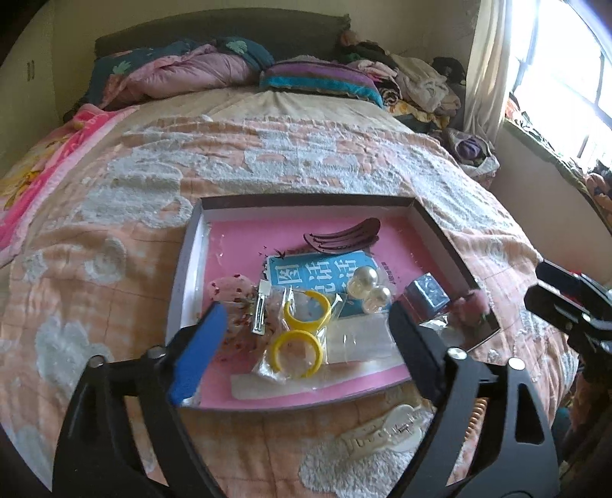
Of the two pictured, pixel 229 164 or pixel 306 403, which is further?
pixel 229 164

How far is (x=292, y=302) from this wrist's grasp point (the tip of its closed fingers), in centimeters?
6.2

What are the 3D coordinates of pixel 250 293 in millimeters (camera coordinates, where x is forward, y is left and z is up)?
(186, 45, -40)

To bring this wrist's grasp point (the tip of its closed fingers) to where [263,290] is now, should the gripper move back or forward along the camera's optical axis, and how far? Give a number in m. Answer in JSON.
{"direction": "forward", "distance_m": 0.057}

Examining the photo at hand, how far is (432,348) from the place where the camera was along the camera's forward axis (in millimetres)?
70

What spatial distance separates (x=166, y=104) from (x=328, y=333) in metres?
1.058

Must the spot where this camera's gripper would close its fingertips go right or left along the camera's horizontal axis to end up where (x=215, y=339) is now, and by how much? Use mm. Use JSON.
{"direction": "left", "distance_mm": 38}

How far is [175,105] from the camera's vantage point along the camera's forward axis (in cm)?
71.8

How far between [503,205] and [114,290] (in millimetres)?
2064

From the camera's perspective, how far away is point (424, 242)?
303mm

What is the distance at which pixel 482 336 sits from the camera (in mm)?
189

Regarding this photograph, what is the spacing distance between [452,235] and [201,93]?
1.160m

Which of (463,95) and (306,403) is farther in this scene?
(463,95)

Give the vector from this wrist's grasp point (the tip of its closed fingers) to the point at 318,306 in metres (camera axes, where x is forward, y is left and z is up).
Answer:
(0.066, -0.011, -0.018)

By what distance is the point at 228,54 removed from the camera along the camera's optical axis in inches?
32.89

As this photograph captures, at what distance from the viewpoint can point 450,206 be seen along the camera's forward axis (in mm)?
397

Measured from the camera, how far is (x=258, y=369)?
14.5cm

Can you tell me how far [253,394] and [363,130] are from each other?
665 mm

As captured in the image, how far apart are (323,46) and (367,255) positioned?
1928mm

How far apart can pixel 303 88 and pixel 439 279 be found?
1.018 meters

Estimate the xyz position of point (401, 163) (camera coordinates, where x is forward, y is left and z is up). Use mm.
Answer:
(503, -228, 191)

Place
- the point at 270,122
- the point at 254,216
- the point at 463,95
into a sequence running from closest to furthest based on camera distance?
the point at 254,216
the point at 270,122
the point at 463,95

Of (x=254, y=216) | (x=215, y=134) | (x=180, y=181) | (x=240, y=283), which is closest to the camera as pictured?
(x=240, y=283)

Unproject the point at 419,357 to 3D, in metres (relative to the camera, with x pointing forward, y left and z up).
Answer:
(0.073, -0.042, -0.042)

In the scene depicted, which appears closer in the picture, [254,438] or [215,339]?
[215,339]

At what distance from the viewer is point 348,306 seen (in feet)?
0.699

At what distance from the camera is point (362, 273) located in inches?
8.29
